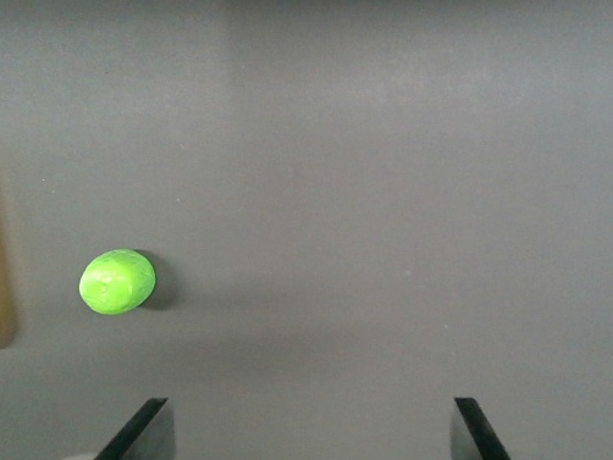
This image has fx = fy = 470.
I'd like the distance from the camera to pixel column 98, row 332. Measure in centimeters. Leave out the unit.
61.3
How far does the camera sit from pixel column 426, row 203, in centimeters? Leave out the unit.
56.0
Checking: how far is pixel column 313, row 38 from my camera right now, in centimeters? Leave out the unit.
54.2
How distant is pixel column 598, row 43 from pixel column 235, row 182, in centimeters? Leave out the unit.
44.7
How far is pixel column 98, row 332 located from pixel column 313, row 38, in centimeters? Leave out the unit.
44.9
